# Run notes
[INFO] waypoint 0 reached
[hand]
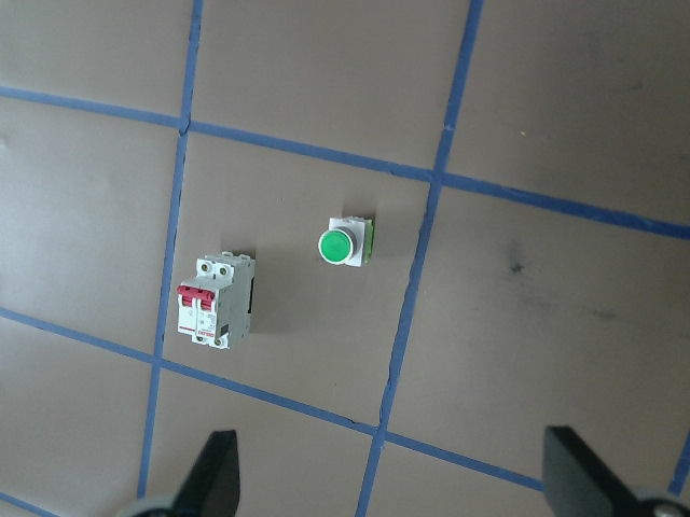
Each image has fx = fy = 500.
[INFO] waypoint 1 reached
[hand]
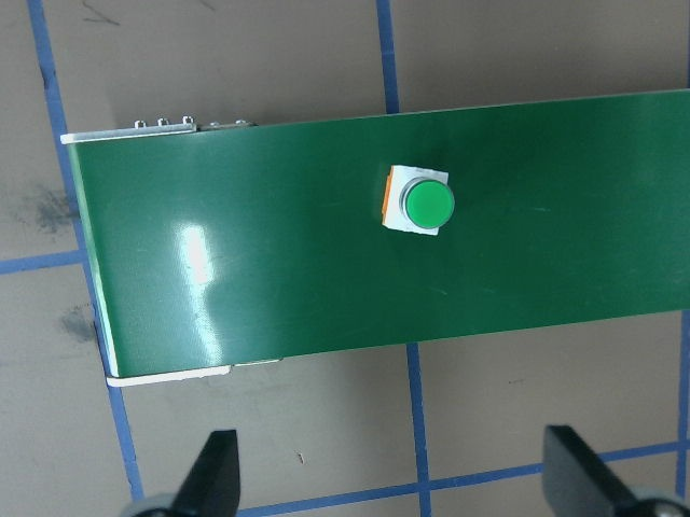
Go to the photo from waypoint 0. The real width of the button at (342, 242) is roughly 2.7 cm.
